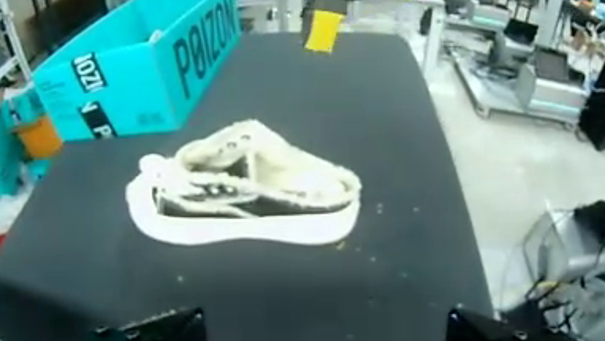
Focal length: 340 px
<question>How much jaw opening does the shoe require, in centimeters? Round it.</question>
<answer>12 centimetres</answer>
